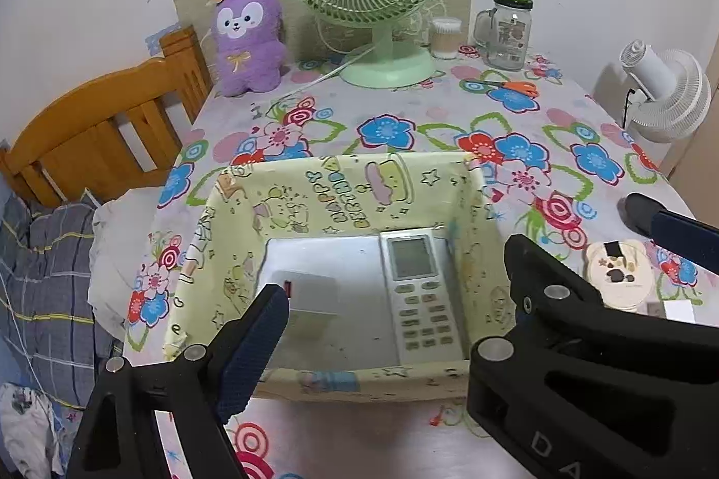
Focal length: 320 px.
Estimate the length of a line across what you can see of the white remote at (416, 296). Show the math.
Actual size: about 4.4 cm
Edge pixels: (390, 301), (448, 291)
Size in pixels = sqrt((448 - 390)^2 + (301 - 291)^2) = 59 px
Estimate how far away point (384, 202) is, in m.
0.248
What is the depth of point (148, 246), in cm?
28.5
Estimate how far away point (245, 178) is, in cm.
22.5
